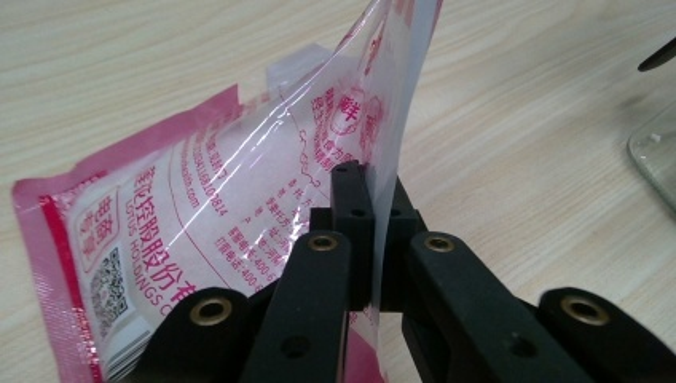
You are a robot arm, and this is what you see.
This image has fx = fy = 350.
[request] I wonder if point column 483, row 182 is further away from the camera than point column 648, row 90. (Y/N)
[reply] N
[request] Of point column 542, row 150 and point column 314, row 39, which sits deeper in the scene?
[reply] point column 314, row 39
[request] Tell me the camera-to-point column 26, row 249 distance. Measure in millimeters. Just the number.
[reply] 143
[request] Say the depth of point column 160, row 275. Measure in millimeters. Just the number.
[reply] 136
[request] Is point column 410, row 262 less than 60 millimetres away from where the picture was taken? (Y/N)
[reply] N
